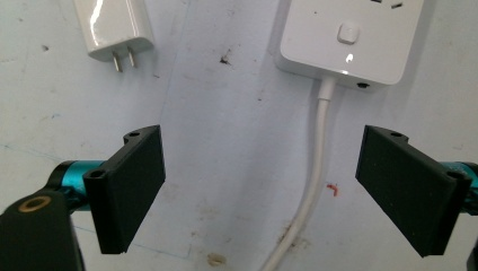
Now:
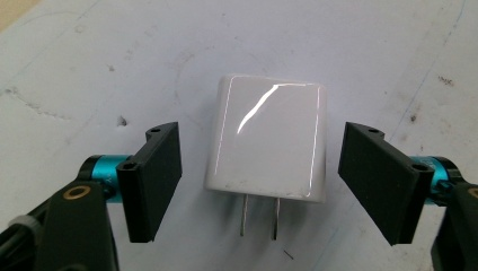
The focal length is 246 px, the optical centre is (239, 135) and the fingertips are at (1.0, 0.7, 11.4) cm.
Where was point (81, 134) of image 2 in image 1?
[28, 64]
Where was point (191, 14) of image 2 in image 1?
out of view
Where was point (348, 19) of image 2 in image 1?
out of view
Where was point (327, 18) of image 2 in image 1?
out of view
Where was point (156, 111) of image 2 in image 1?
[59, 33]
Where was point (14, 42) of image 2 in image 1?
out of view
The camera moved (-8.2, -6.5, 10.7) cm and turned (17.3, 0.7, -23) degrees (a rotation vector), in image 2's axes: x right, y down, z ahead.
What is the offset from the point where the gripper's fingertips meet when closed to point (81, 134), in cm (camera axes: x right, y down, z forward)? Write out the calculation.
Same point in image 1: (28, 64)
Lens distortion: small
Without the rotation = (28, 64) rotated by (-17.3, -0.7, 23) degrees = (68, 67)
Parallax in y = 67 - 134 = -67 px
Pixels from centre = 67 - 135 = -68 px
Depth = (focal length × move down - pixels from centre × move ahead) / parallax = (246 × (-6.5) - (-68) × 10.7) / (-67) = (-1599 - (-727.6)) / (-67) = -871.4 / (-67) = 13.0 cm
Right of the camera = (x - centre x) × depth / focal length = (81 - 239) × 13.0 / 246 = -8.3 cm
Down from the camera = (y - centre y) × depth / focal length = (134 - 135) × 13.0 / 246 = -0.1 cm
Offset = (right, down, depth) - fingertips = (-8.3, -0.1, 13.0) - (1.0, 0.7, 11.4) = (-9.3, -0.8, 1.6) cm
Would closing now pinch that exact spot? no
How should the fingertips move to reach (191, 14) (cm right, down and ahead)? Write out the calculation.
Same point in image 1: out of view, so can't triangulate
Depth by eye ≈ 14.5 cm
Right of the camera = (x - centre x) × depth / focal length = (191 - 239) × 14.5 / 246 = -2.8 cm
Down from the camera = (y - centre y) × depth / focal length = (14 - 135) × 14.5 / 246 = -7.1 cm
Offset = (right, down, depth) - fingertips = (-2.8, -7.1, 14.5) - (1.0, 0.7, 11.4) = (-3.8, -7.8, 3.1) cm
Would closing now pinch that exact spot? no
